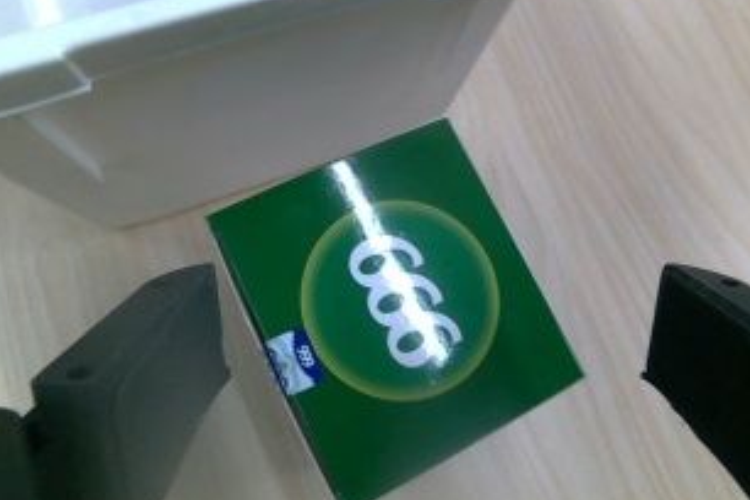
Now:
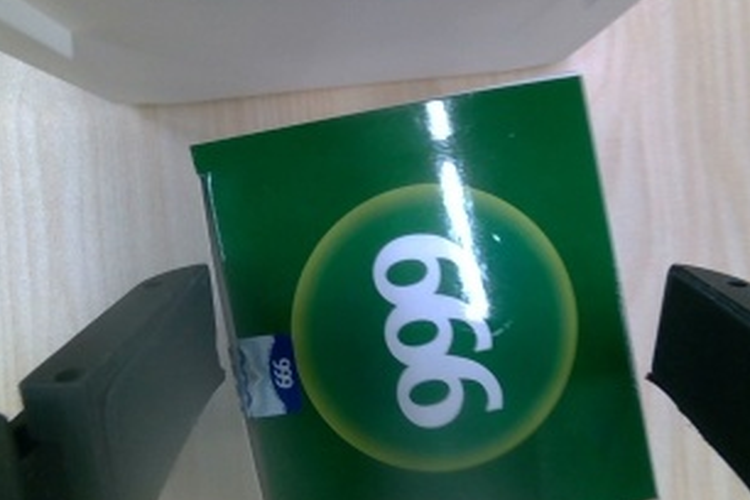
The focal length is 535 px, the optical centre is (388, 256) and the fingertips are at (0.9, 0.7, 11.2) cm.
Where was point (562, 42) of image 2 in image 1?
[431, 108]
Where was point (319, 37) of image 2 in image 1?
[268, 135]
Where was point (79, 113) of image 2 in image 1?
[73, 247]
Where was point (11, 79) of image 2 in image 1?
[9, 238]
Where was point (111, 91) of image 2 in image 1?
[111, 216]
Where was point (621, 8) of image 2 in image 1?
[464, 71]
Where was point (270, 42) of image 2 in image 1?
[235, 145]
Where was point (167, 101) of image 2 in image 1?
[148, 218]
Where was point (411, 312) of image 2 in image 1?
[383, 289]
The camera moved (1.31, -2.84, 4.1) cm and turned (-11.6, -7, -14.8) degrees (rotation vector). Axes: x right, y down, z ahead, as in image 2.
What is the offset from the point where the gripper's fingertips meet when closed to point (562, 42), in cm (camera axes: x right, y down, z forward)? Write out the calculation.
Match in image 1: (431, 108)
Lens distortion: small
Corrected for the turn = (431, 108) rotated by (11.6, 7, 14.8) degrees = (559, 6)
Disparity in y = 6 - 42 = -36 px
Pixels from centre = 6 - 256 = -250 px
Depth = (focal length * move down - pixels from centre * move ahead) / disparity = (535 * (-2.84) - (-250) * 4.1) / (-36) = (-1519.4 - (-1025)) / (-36) = -494.4 / (-36) = 13.7 cm
Right of the camera = (x - centre x) * depth / focal length = (562 - 388) * 13.7 / 535 = 4.5 cm
Down from the camera = (y - centre y) * depth / focal length = (42 - 256) * 13.7 / 535 = -5.5 cm
From the fingertips = (right, down, depth) - fingertips = (4.5, -5.5, 13.7) - (0.9, 0.7, 11.2) = (3.6, -6.2, 2.5) cm
Between the fingers? no
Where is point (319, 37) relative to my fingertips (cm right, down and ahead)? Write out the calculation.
Match in image 1: (268, 135)
Lens distortion: small
Corrected for the turn = (268, 135) rotated by (11.6, 7, 14.8) degrees = (379, -2)
Disparity in x = 379 - 319 = 60 px
Pixels from centre = 379 - 388 = -9 px
Depth = (focal length * move right - pixels from centre * move ahead) / disparity = (535 * 1.31 - (-9) * 4.1) / 60 = (700.85 - (-36.9)) / 60 = 737.75 / 60 = 12.3 cm
Right of the camera = (x - centre x) * depth / focal length = (319 - 388) * 12.3 / 535 = -1.6 cm
Down from the camera = (y - centre y) * depth / focal length = (37 - 256) * 12.3 / 535 = -5.0 cm
From the fingertips = (right, down, depth) - fingertips = (-1.6, -5.0, 12.3) - (0.9, 0.7, 11.2) = (-2.5, -5.7, 1.1) cm
Between the fingers? no
